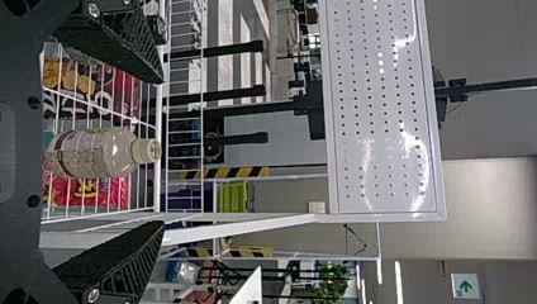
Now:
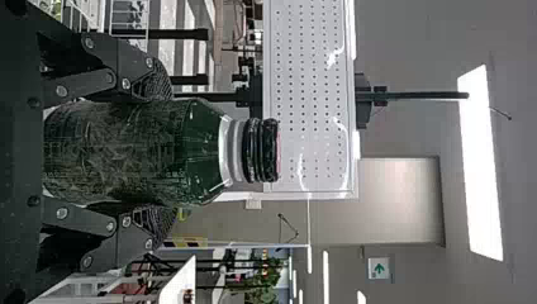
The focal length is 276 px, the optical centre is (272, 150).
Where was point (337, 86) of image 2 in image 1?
[411, 87]
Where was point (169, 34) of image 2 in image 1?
[226, 50]
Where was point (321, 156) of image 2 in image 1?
[396, 170]
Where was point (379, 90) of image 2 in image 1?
[455, 84]
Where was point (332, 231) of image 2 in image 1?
[405, 243]
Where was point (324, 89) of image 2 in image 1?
[395, 92]
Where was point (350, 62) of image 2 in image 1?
[425, 57]
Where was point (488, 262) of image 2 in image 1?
out of view
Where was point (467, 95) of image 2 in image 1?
out of view
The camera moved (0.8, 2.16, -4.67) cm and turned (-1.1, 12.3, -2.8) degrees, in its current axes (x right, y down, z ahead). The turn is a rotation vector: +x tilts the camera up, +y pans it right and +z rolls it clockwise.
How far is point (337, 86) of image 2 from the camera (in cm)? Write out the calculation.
In image 1: (411, 87)
Lens distortion: small
Corrected for the turn = (411, 87) rotated by (1.1, -12.3, 2.8) degrees = (346, 92)
Shift in x = 346 - 337 = 9 px, too small to triangulate
Estimated depth ≈ 57.4 cm
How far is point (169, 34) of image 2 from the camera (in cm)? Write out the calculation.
In image 1: (226, 50)
Lens distortion: small
Corrected for the turn = (226, 50) rotated by (1.1, -12.3, 2.8) degrees = (167, 34)
Shift in x = 167 - 169 = -2 px, too small to triangulate
Estimated depth ≈ 176.9 cm
